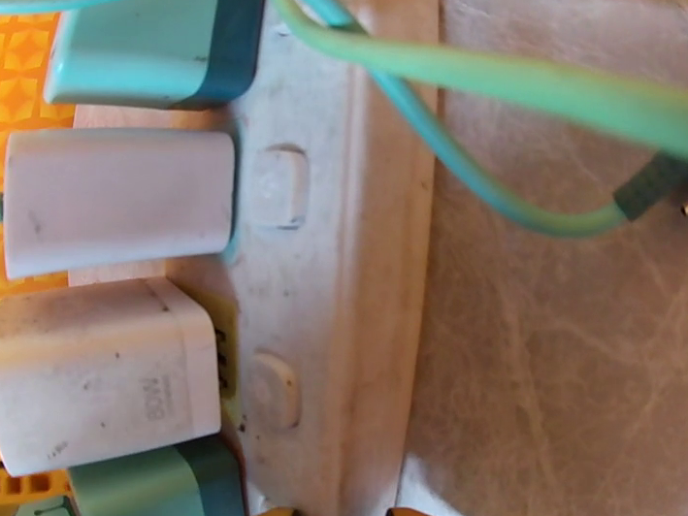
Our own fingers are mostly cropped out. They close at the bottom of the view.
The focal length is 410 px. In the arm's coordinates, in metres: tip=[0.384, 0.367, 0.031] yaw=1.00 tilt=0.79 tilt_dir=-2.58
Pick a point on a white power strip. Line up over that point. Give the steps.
White power strip: pixel (324, 273)
Going straight down, the gripper lands at: (351, 510)
Offset right in the image ~ 0.002 m
Offset up in the image ~ 0.057 m
Image right, in the arm's axes = (cos(yaw), sin(yaw)) = (cos(1.00), sin(1.00)) = (0.540, 0.841)
Image up, in the arm's axes = (-sin(yaw), cos(yaw)) = (-0.841, 0.540)
Move = offset right * image right + offset up * image up = 0.002 * (0.540, 0.841) + 0.057 * (-0.841, 0.540) = (-0.047, 0.032) m
Goal = tip + move = (0.384, 0.367) + (-0.047, 0.032) = (0.337, 0.399) m
Length of the move = sqrt((-0.047)**2 + 0.032**2) = 0.057 m
Lined up before the move (within 0.02 m)? 0.057 >= 0.02, so no
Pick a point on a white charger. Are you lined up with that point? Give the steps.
White charger: pixel (92, 197)
Going straight down, the gripper lands at: (351, 510)
Offset right in the image ~ -0.025 m
Offset up in the image ~ 0.073 m
Image right, in the arm's axes = (cos(yaw), sin(yaw)) = (cos(1.00), sin(1.00)) = (0.540, 0.841)
Image up, in the arm's axes = (-sin(yaw), cos(yaw)) = (-0.841, 0.540)
Move = offset right * image right + offset up * image up = -0.025 * (0.540, 0.841) + 0.073 * (-0.841, 0.540) = (-0.075, 0.018) m
Goal = tip + move = (0.384, 0.367) + (-0.075, 0.018) = (0.309, 0.385) m
Length of the move = sqrt((-0.075)**2 + 0.018**2) = 0.077 m
Lined up (within 0.02 m)? 0.077 >= 0.02, so no
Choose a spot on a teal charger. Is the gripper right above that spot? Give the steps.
Teal charger: pixel (165, 49)
Going straight down, the gripper lands at: (351, 510)
Offset right in the image ~ -0.017 m
Offset up in the image ~ 0.102 m
Image right, in the arm's axes = (cos(yaw), sin(yaw)) = (cos(1.00), sin(1.00)) = (0.540, 0.841)
Image up, in the arm's axes = (-sin(yaw), cos(yaw)) = (-0.841, 0.540)
Move = offset right * image right + offset up * image up = -0.017 * (0.540, 0.841) + 0.102 * (-0.841, 0.540) = (-0.095, 0.041) m
Goal = tip + move = (0.384, 0.367) + (-0.095, 0.041) = (0.289, 0.408) m
Length of the move = sqrt((-0.095)**2 + 0.041**2) = 0.103 m
Lined up (within 0.02 m)? 0.103 >= 0.02, so no
